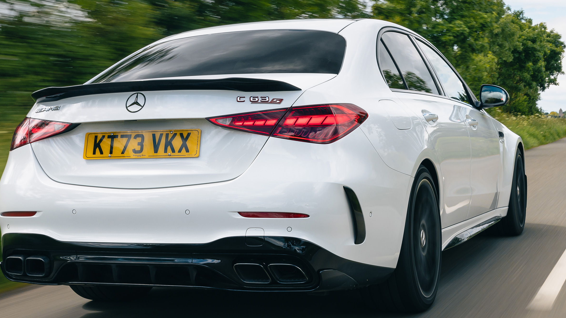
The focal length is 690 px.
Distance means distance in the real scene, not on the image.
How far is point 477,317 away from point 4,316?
266cm

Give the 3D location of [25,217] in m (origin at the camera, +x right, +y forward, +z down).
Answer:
(-1.21, 3.23, 0.28)

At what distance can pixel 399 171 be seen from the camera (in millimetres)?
3458

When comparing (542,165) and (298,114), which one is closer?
(298,114)

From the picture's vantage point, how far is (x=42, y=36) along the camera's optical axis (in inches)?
320

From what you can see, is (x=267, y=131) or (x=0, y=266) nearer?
(x=267, y=131)

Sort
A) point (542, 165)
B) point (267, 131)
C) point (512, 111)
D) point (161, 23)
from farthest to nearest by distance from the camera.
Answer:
point (512, 111), point (542, 165), point (161, 23), point (267, 131)

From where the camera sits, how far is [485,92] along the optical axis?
5.78 metres

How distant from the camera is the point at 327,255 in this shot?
2995 millimetres

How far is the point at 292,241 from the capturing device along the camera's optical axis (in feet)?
9.65

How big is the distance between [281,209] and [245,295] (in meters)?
1.46

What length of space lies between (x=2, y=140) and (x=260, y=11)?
5.76 m

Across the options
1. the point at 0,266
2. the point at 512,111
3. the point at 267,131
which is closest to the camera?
the point at 267,131

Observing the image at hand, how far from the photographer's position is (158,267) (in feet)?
10.0

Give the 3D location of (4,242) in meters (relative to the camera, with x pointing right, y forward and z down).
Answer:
(-1.35, 3.34, 0.41)

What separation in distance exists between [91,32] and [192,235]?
254 inches

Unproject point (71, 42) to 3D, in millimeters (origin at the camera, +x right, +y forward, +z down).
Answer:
(-2569, 8378, -1414)

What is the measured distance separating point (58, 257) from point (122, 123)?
688 millimetres

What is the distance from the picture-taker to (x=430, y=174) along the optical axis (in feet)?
13.2

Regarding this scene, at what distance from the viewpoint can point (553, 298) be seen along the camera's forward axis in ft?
13.7

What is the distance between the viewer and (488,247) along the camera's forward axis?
5.98 meters

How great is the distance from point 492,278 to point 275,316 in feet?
5.71

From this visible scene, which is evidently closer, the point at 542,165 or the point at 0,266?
the point at 0,266
